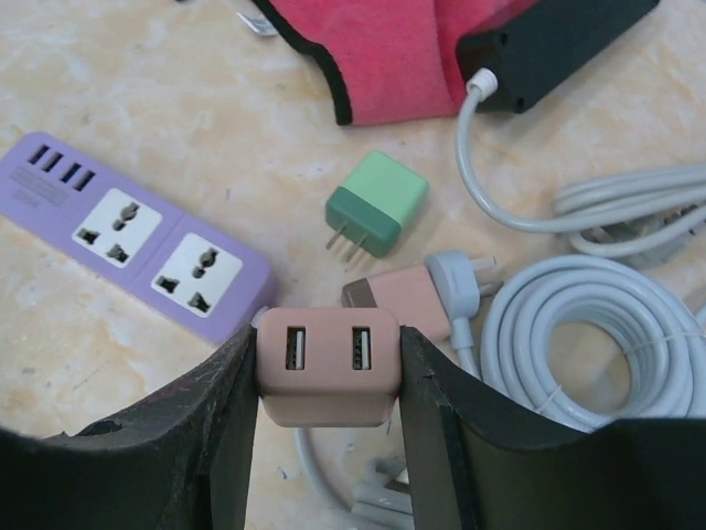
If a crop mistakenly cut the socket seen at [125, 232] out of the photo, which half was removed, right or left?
left
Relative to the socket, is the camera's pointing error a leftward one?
no
